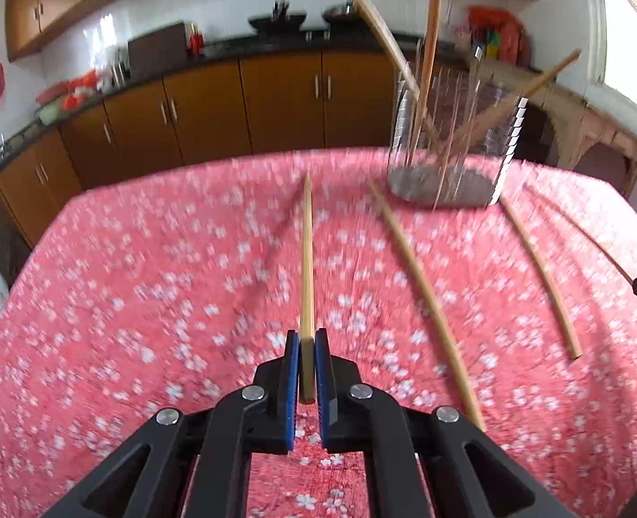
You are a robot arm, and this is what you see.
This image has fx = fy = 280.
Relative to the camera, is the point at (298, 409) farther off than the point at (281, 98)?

No.

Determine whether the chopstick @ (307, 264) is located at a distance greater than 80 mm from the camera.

Yes.

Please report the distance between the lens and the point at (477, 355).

156 mm.

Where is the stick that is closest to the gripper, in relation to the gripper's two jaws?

It is between the two jaws.

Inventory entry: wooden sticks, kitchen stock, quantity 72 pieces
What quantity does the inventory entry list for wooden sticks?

72 pieces

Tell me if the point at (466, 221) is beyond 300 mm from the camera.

No.

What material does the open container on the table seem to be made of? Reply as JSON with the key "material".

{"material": "metal"}

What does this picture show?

A black gripper holds a thin stick above a table in a kitchen, with more sticks and a wire container nearby.

